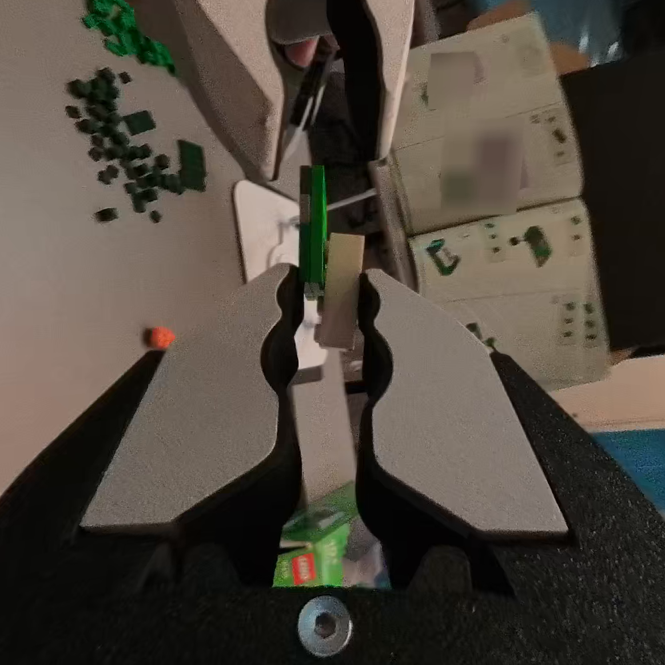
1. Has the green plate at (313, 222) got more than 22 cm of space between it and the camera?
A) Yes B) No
B
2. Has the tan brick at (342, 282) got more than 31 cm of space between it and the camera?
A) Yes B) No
B
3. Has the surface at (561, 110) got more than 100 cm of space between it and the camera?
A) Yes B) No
B
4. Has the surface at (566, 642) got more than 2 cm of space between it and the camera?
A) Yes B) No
A
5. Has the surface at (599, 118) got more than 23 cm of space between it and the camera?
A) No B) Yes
B
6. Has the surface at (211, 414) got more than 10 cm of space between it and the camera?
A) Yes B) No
B
